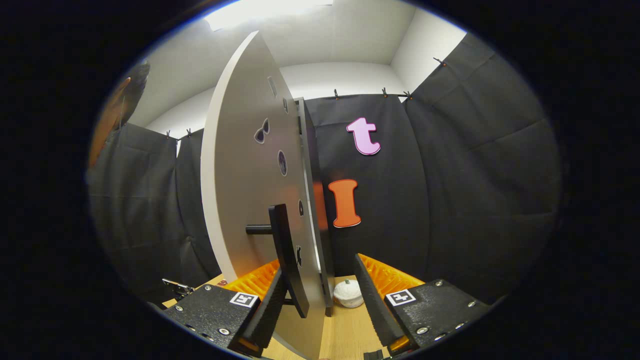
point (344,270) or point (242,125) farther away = Point (344,270).
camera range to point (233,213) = 0.102 m.
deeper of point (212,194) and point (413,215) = Point (413,215).
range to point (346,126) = 0.660 m.
